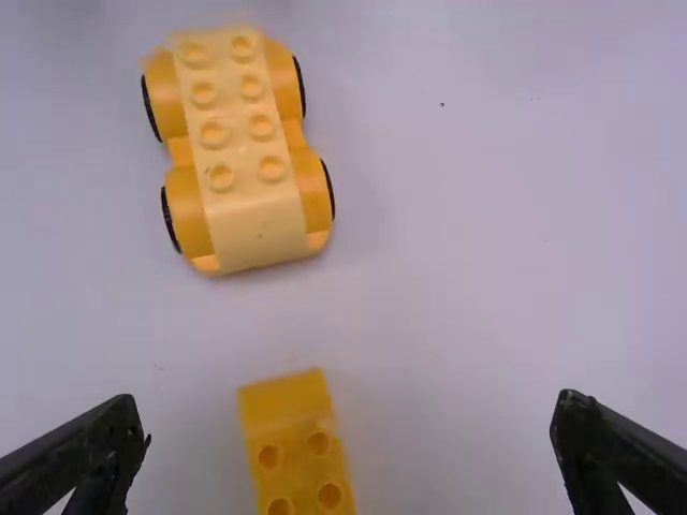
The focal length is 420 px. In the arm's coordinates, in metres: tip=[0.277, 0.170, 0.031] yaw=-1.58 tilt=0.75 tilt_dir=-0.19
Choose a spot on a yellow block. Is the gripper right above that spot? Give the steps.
Yellow block: pixel (295, 444)
Spot straight below the gripper: (325, 406)
Offset right in the image ~ -0.009 m
Offset up in the image ~ -0.012 m
Image right, in the arm's axes = (cos(yaw), sin(yaw)) = (cos(-1.58), sin(-1.58)) = (-0.009, -1.000)
Image up, in the arm's axes = (-sin(yaw), cos(yaw)) = (1.000, -0.009)
Move = offset right * image right + offset up * image up = -0.009 * (-0.009, -1.000) + (-0.012) * (1.000, -0.009) = (-0.012, 0.009) m
Goal = tip + move = (0.277, 0.170) + (-0.012, 0.009) = (0.265, 0.179) m
Distance to move = sqrt((-0.012)**2 + 0.009**2) = 0.015 m
Lined up (within 0.02 m)? 0.015 < 0.02, so yes
